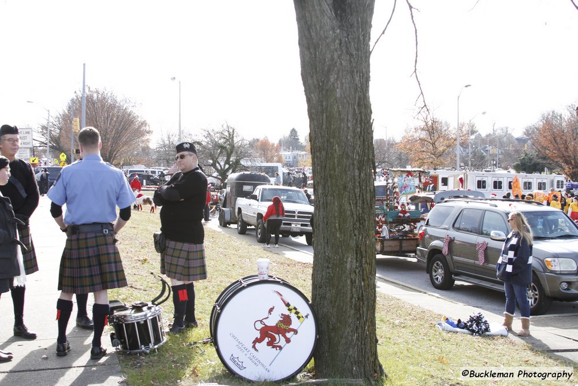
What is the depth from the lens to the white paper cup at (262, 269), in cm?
437.9
